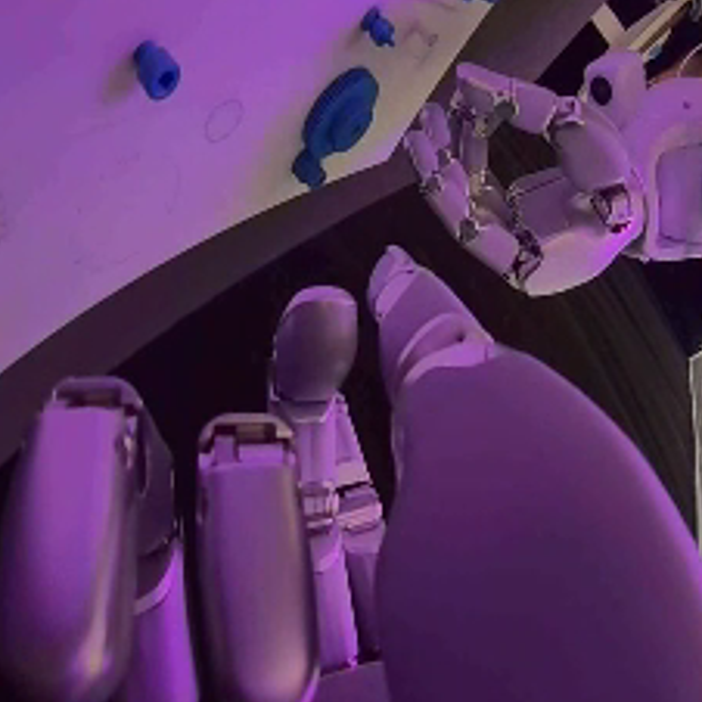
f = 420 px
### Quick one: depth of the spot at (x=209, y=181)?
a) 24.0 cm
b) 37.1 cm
a

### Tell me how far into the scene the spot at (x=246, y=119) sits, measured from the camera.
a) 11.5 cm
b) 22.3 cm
b

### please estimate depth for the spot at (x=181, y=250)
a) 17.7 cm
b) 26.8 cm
b

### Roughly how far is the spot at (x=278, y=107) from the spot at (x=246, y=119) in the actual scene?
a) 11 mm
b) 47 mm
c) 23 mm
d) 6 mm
c

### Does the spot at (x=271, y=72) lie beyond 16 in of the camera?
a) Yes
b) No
b

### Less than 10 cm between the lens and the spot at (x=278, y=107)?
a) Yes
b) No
b

